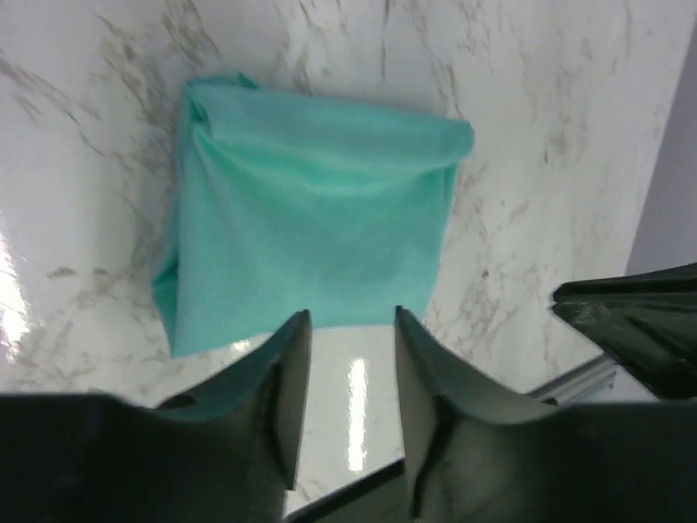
Operator: what is distance of the point at [607, 229] to the camera
Report lengths in inches. A rough figure will do.
Robot: 25 in
Operator: Tell me the distance from the camera to the point at [167, 199]. Report lengths in inches. A rough figure will do.
Robot: 11 in
Operator: What distance separates the point at [382, 495] from the camera (inches)? A rough figure will do.
Robot: 21 in
Operator: Estimate the distance between the camera and the point at [482, 32]. Report lengths in inches. A rough figure will do.
Robot: 15 in
Operator: Looking at this photo, is the point at [31, 50] farther from the camera than the point at [70, 389]? (yes/no)
Robot: no
Operator: How far into the scene is the point at [7, 151], counting from the camera (inches)? A rough figure will do.
Robot: 9 in
Operator: Measure the straight-line distance from the point at [482, 32] to the point at [7, 151]. Report lengths in inches. A rough figure will do.
Robot: 15 in
Operator: Next, the distance between the point at [607, 229] and the point at [382, 495]. Report lengths in inches. A rough figure will do.
Robot: 19 in
